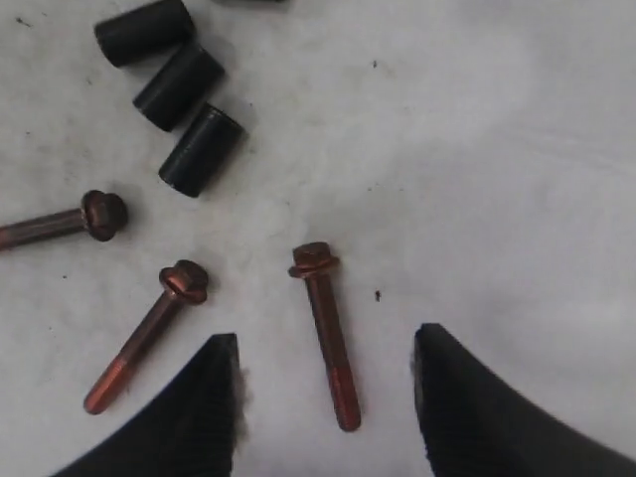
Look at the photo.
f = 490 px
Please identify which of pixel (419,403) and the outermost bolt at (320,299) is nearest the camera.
pixel (419,403)
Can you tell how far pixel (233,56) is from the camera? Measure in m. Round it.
approximately 0.19 m
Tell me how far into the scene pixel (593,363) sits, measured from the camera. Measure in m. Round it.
approximately 0.19 m
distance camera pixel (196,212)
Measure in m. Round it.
approximately 0.20 m
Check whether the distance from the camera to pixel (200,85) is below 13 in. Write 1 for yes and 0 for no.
1
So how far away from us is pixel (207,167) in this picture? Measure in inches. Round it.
approximately 7 in
